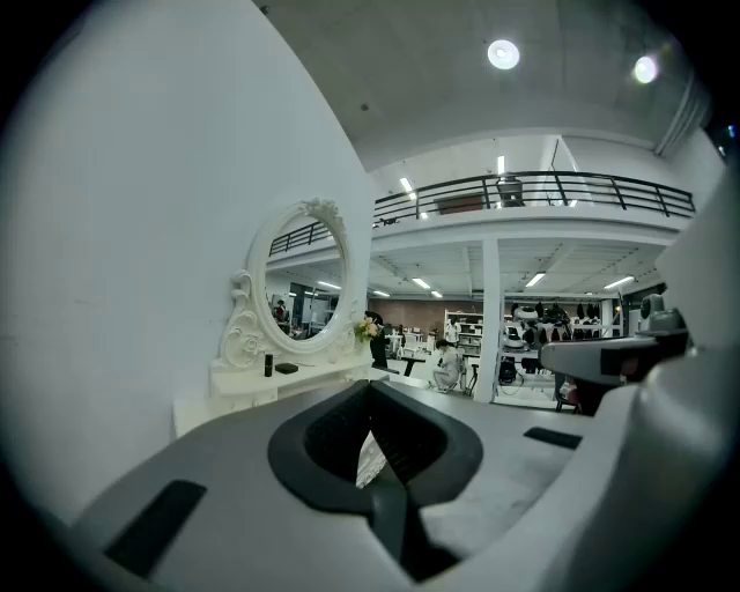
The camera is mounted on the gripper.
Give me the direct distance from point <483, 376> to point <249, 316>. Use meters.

Around 2.72 m, point to point.

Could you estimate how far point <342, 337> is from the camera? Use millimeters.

891 mm, roughly.

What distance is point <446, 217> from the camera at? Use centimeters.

That's 261 cm.

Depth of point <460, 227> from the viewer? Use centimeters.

Roughly 251 cm from the viewpoint.

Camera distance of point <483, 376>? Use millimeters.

2047 mm or so.

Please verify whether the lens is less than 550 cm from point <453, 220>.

Yes.

